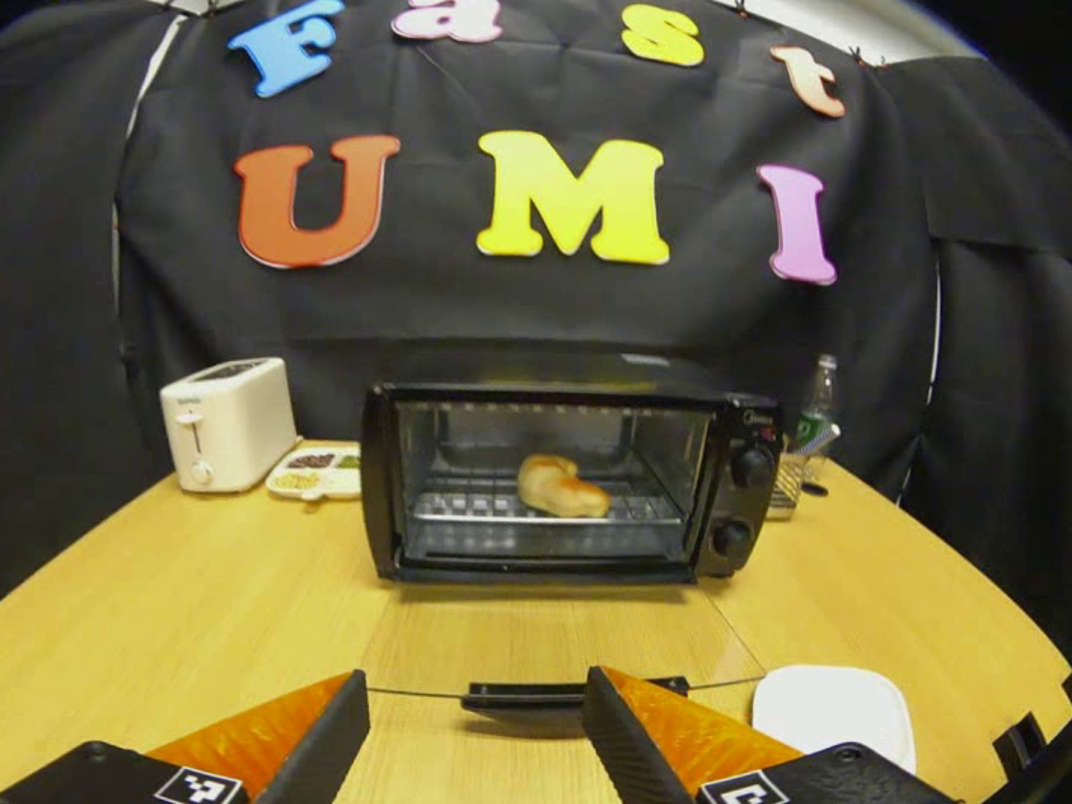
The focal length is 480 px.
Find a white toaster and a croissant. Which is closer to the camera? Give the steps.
White toaster: at (229, 404), depth ~ 49.3 cm
Croissant: at (558, 494), depth ~ 38.0 cm
Compare the depths: 38.0 < 49.3
Closer to the camera: croissant
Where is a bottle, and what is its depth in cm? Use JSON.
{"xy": [806, 452], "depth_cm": 47.3}
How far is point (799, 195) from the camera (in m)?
0.632
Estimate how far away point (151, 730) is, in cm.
20.9
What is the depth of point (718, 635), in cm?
32.5
